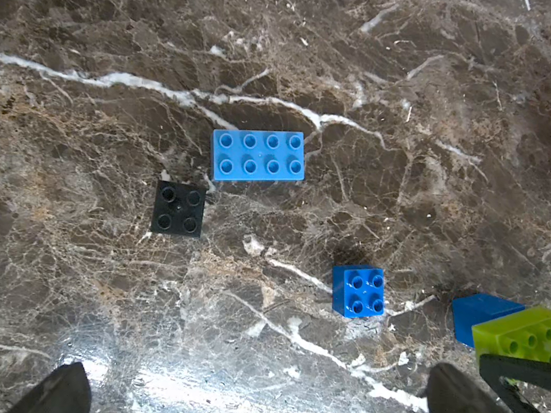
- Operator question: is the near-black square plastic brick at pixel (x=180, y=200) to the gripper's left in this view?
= Yes.
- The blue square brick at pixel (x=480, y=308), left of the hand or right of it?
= right
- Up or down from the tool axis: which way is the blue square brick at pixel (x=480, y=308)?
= down
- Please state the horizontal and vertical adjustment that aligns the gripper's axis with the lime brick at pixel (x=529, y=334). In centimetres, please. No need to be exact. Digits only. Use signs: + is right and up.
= [18, -10]
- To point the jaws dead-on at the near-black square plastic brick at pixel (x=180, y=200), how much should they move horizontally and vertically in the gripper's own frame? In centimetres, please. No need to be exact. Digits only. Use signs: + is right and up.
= [-5, -2]
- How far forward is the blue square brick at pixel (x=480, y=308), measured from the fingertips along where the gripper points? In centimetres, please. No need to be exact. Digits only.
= 14
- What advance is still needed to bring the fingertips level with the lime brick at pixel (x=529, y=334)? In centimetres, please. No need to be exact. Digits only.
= 10
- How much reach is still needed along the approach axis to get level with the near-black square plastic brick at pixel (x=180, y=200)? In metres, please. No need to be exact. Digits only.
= 0.13
